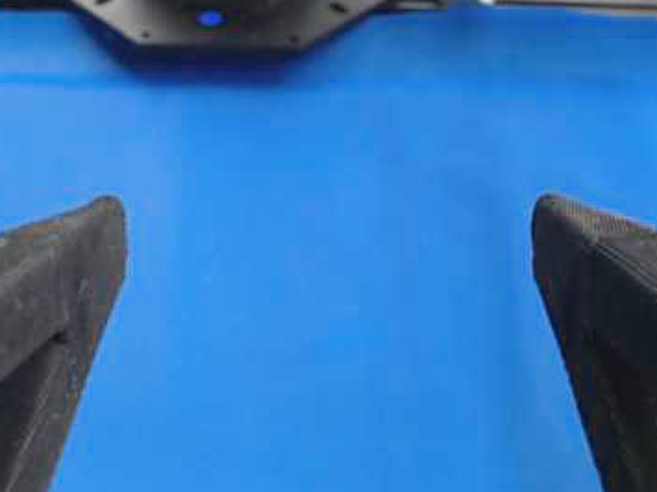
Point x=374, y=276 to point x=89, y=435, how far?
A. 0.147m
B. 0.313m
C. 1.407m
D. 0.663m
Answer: A
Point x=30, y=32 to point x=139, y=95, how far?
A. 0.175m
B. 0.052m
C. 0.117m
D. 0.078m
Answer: D
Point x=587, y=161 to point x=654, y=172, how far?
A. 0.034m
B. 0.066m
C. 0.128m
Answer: A
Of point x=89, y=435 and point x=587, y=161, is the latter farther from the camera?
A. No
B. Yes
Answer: B
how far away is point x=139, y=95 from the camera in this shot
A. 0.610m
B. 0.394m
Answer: A
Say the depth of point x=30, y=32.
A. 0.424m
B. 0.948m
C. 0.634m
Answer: C
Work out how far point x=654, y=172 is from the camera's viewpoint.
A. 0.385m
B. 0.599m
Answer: B
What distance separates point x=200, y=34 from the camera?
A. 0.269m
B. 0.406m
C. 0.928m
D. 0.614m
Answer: D
